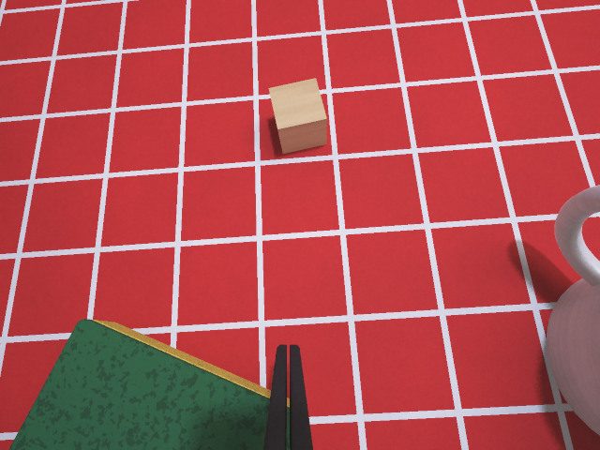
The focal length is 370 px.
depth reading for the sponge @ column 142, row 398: 15.8 centimeters
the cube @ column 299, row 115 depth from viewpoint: 19.7 centimeters
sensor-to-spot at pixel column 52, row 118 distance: 23.9 centimeters
